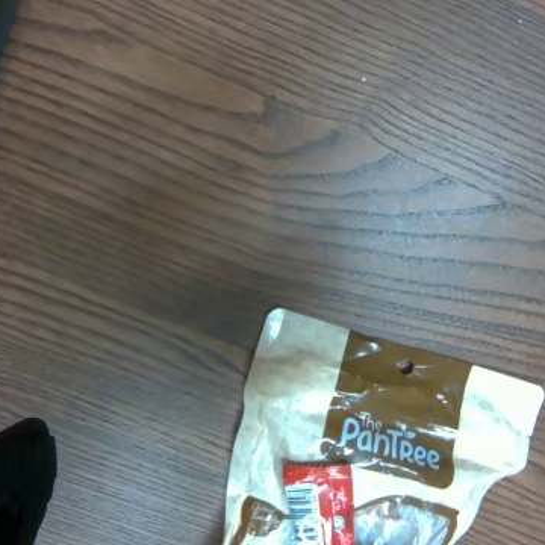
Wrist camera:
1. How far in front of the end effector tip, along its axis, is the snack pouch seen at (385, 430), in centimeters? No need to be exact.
12
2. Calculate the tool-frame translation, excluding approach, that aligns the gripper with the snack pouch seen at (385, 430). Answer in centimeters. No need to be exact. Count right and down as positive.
+4, +11
